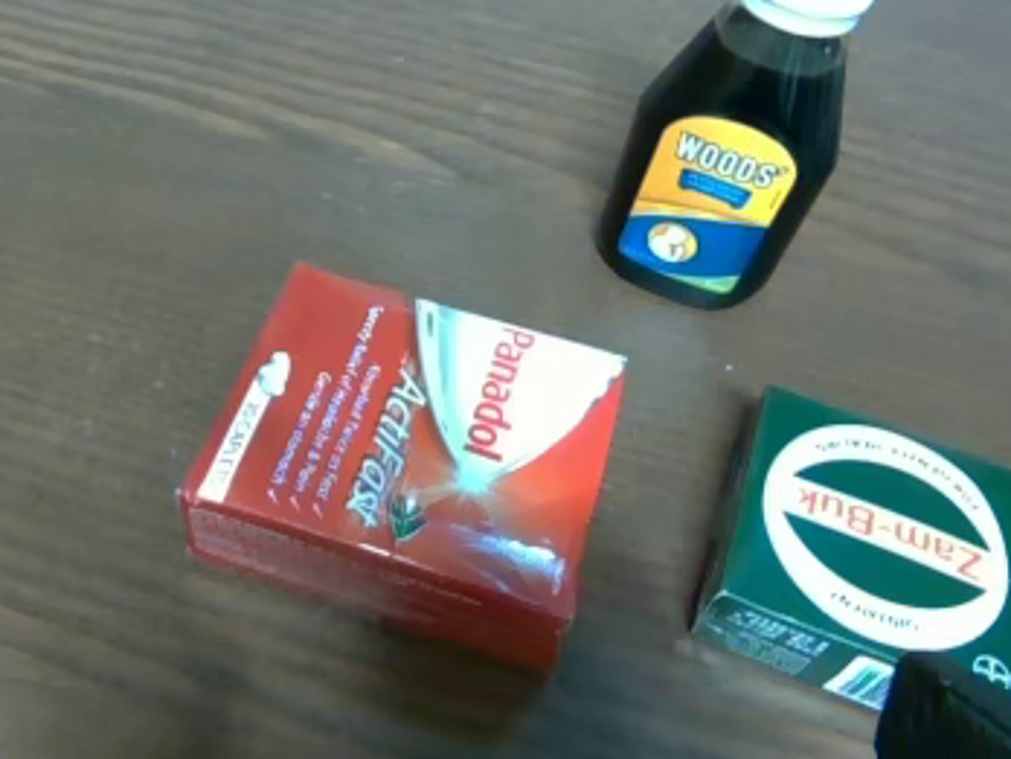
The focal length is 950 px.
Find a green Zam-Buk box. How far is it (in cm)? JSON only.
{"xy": [873, 519], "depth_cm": 21.5}
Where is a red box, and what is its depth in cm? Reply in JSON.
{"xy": [393, 478], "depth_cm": 20.4}
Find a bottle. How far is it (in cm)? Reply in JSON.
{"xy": [730, 152], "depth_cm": 23.8}
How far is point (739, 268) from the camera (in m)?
0.266
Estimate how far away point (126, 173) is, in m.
0.295
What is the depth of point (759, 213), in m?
0.250
